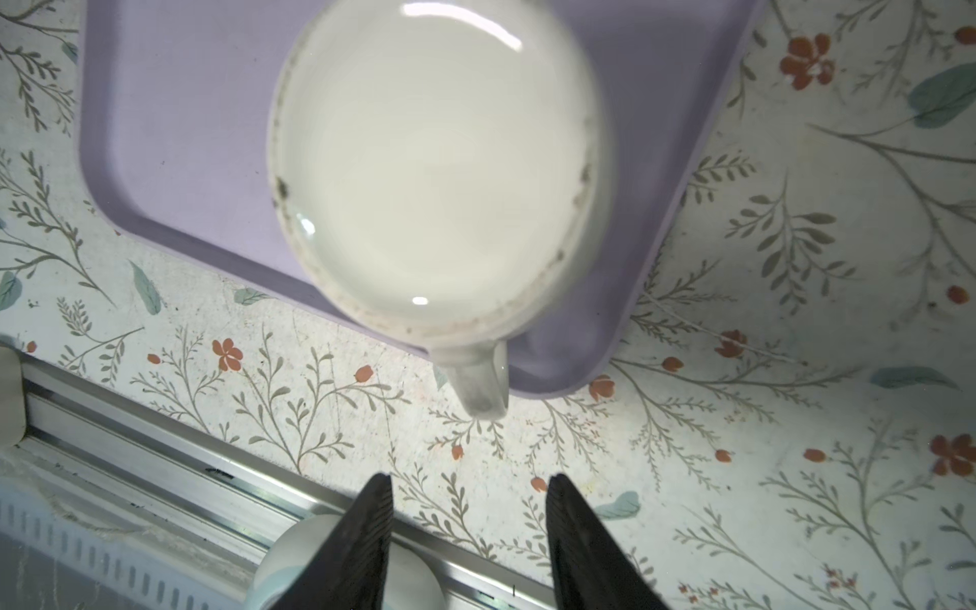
Prompt: Does sliding the white mug seen at (x=442, y=163) across to the lilac tray seen at (x=181, y=62) bring it closer to the camera or take it farther from the camera?
Response: farther

Prompt: If the white mug seen at (x=442, y=163) were picked up and set down at the lilac tray seen at (x=181, y=62), which way would it have moved across the image: left or right?
Response: left

Prompt: Is the white mug seen at (x=442, y=163) down or up from the lilac tray seen at (x=181, y=62), going by the image?
Response: down

